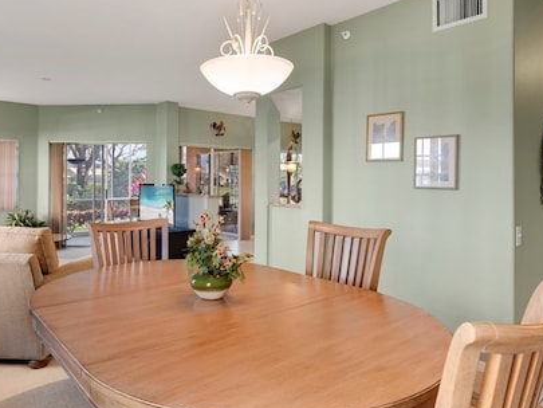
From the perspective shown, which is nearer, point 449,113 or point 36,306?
point 36,306

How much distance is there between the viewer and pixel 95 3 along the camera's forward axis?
3.10 m

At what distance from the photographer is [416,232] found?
10.6ft

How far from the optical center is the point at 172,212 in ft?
23.2

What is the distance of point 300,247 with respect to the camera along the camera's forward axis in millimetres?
3950

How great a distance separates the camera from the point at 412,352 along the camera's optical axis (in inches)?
52.0

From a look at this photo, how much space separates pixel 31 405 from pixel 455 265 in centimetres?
261

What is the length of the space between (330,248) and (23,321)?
2.10 meters

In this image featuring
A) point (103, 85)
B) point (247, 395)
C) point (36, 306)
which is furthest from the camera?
point (103, 85)

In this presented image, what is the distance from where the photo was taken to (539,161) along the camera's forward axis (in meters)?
3.15

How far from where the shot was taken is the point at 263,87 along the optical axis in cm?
197

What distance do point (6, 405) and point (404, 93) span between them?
9.94 feet

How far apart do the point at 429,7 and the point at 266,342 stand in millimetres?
2751

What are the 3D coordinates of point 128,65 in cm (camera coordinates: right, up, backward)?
(-173, 167, -491)

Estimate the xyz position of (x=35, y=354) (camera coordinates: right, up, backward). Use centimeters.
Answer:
(-161, -102, -287)

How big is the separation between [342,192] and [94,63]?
3312 millimetres

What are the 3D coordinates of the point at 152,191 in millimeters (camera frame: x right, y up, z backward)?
(-2001, 223, -6991)

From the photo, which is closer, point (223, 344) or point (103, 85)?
point (223, 344)

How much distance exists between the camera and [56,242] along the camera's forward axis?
7.42 m

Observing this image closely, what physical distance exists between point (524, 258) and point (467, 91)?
115 centimetres

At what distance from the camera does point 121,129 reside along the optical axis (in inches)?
298

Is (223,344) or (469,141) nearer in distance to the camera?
(223,344)

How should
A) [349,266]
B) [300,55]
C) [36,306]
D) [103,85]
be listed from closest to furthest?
[36,306]
[349,266]
[300,55]
[103,85]
